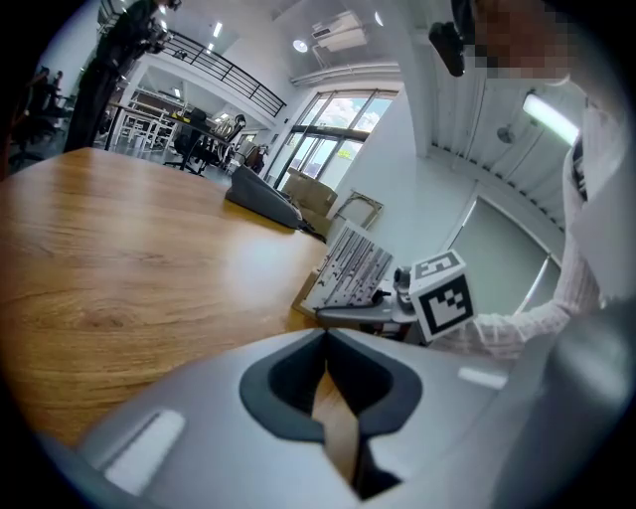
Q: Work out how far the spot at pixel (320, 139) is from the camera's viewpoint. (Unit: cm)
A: Approximately 357.0 cm.
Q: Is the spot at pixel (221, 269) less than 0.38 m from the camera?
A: Yes.
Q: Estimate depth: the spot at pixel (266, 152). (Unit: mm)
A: Estimated at 4190 mm.
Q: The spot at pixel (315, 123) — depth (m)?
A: Approximately 3.650 m.
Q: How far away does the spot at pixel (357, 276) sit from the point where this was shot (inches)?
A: 8.0 in from the camera.
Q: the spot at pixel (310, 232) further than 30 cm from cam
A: Yes.
